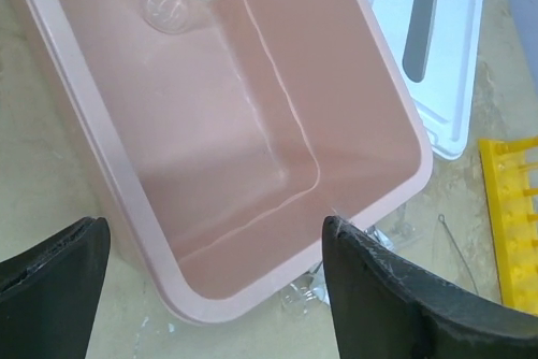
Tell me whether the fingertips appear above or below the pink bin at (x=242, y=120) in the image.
The fingertips appear below the pink bin at (x=242, y=120) in the image.
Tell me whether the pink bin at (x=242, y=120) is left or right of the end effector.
Easy: right.
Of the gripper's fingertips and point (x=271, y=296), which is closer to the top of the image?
The gripper's fingertips are nearer the top of the image than point (x=271, y=296).
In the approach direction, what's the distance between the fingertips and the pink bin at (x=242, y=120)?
Roughly 22.0 cm.
